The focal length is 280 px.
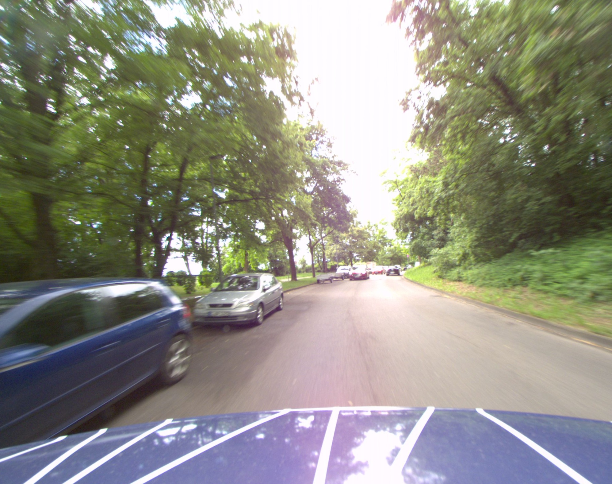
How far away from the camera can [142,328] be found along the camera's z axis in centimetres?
355

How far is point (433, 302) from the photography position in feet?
34.3

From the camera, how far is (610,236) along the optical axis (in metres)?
8.03

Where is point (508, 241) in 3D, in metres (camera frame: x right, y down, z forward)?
(9.48, -0.07, 12.03)

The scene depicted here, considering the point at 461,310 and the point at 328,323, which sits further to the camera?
the point at 461,310

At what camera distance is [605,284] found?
17.3ft

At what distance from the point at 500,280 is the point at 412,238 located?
84.4ft

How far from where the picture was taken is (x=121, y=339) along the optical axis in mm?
3220

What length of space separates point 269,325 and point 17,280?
46.3 ft

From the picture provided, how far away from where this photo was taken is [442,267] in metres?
17.3

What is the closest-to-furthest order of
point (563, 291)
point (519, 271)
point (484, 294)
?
1. point (563, 291)
2. point (519, 271)
3. point (484, 294)

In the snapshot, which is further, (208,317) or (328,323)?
(328,323)

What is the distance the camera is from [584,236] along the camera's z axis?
9442mm

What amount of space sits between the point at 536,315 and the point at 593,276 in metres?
1.82

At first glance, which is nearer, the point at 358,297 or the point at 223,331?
the point at 223,331

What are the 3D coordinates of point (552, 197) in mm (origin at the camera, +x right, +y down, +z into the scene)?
(9514, -1738, 9920)

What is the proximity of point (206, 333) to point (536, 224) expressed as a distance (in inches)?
483

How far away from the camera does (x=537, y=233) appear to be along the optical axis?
11.5 metres

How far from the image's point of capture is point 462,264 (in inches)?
539

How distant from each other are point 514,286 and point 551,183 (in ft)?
15.3

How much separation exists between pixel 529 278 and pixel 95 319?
35.9 feet

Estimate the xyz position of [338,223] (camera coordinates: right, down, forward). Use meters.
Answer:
(3.77, -1.97, 30.28)

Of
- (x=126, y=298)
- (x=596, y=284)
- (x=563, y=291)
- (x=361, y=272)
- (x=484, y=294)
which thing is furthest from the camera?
(x=361, y=272)
